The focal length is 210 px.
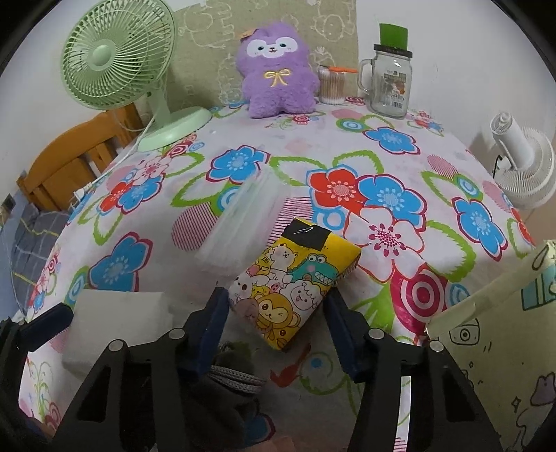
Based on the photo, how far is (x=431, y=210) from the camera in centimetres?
16.5

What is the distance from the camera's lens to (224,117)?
36.2 cm

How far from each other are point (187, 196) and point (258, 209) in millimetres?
87

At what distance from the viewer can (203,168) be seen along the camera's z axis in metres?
0.247

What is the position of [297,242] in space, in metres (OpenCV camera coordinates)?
(0.013, 0.002, 0.128)

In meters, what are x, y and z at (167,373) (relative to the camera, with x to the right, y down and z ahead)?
(-0.036, 0.045, 0.054)

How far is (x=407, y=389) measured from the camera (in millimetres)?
86

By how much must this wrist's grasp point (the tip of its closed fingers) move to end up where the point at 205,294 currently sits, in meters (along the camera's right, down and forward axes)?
(-0.051, 0.003, 0.013)

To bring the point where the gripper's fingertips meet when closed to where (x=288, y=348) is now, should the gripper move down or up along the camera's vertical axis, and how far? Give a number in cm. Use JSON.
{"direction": "down", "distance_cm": 2.9}

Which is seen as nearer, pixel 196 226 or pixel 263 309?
pixel 263 309

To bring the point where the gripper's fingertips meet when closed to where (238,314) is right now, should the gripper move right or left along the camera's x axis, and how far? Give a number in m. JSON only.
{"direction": "left", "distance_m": 0.022}

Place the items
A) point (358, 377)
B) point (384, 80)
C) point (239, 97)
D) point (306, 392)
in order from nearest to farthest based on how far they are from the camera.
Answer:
point (358, 377), point (306, 392), point (384, 80), point (239, 97)

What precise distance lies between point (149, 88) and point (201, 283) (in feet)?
1.051

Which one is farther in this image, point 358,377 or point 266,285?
point 266,285

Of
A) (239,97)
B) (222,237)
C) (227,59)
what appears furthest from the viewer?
(239,97)

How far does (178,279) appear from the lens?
15.2 centimetres

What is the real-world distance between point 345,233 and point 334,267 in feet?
0.180

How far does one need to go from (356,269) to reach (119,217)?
26.4cm

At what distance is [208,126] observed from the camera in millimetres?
344

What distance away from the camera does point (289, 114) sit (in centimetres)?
33.3

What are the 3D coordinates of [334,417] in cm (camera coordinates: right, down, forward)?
(3.3, 10.0, 8.4)

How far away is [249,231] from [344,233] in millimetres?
76

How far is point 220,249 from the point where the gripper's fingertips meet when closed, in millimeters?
64

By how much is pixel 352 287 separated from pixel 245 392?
93 mm

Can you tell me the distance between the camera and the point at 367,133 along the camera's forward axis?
0.265 m

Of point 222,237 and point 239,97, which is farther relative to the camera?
point 239,97

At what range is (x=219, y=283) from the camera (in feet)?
0.482
